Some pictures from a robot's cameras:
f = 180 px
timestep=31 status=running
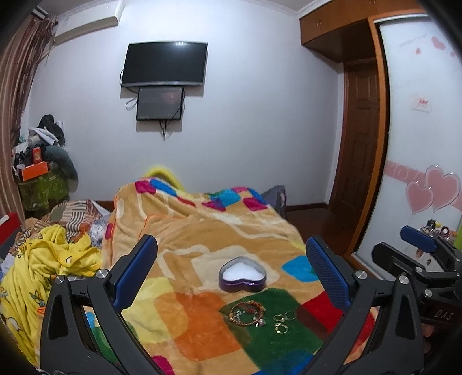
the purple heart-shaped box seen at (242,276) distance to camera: 35 centimeters.
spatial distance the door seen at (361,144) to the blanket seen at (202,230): 200 centimeters.
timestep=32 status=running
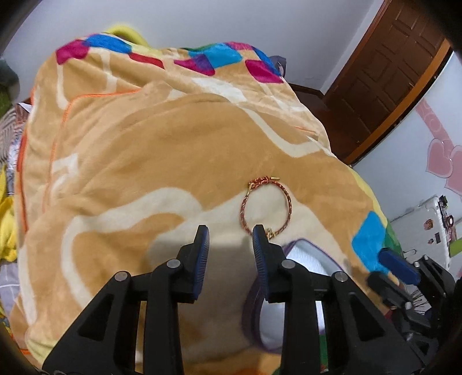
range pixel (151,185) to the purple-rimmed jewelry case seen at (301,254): 14 centimeters.
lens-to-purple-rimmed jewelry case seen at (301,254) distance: 14 centimeters.
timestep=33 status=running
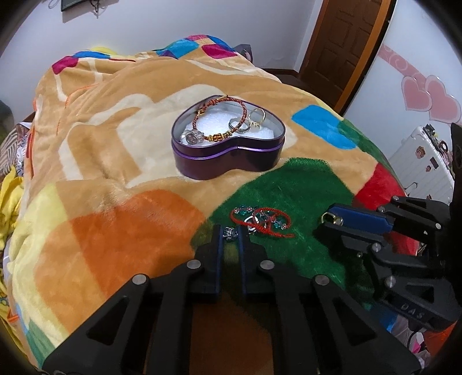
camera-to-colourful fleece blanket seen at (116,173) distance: 14 centimeters.
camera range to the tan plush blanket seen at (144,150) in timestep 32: 14 centimeters.
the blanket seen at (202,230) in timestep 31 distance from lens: 50 centimeters.
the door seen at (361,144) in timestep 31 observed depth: 159 centimeters.
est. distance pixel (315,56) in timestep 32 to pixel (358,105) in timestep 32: 65 centimeters.
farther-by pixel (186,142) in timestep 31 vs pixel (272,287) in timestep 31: 118 centimeters.
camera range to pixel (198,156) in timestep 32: 16 centimeters.
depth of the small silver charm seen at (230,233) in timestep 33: 12 centimeters.
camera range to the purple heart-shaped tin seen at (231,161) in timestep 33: 15 centimeters.
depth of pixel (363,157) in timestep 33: 19 centimeters.
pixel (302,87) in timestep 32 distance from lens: 165 centimeters.
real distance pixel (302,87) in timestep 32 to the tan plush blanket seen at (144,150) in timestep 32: 204 centimeters.
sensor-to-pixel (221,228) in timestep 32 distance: 15 centimeters.
